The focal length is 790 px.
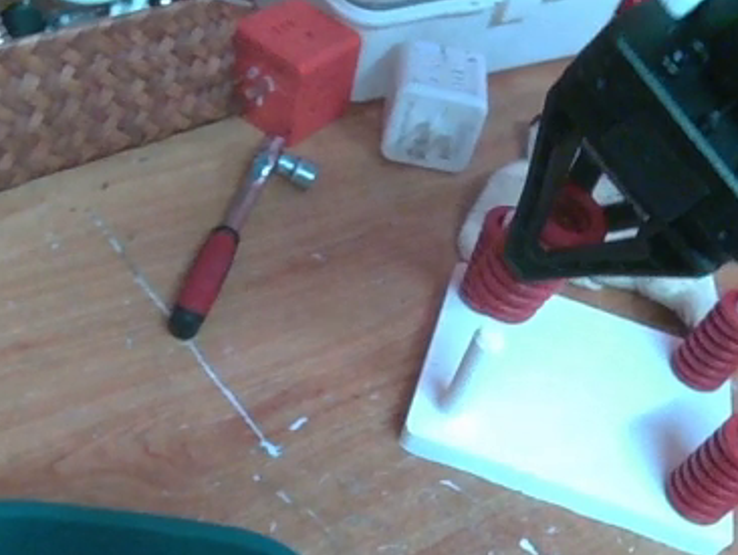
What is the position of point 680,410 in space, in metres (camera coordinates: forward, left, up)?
(0.399, -0.159, -0.068)

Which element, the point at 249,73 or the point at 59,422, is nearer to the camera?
the point at 59,422

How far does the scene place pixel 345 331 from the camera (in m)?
0.412

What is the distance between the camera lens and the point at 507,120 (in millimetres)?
569

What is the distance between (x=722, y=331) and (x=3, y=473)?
1.107 ft

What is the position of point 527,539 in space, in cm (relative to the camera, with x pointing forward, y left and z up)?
(34.9, -7.2, -11.9)

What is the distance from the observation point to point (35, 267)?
401mm

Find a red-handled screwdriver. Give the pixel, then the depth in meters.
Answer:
(212, 269), 0.398 meters

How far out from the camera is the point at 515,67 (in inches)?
24.24

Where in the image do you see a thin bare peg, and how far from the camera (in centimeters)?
[460, 370], 34.6 centimeters

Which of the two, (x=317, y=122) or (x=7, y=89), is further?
(x=317, y=122)

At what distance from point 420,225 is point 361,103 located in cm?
11.7

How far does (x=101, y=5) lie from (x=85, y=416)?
22.5cm

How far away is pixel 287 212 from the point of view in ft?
1.520

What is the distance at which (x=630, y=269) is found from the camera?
0.770 feet

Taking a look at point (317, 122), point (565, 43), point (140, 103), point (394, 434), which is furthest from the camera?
point (565, 43)

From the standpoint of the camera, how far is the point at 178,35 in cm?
42.9

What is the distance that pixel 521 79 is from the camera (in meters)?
0.608

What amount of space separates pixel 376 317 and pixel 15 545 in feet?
0.715
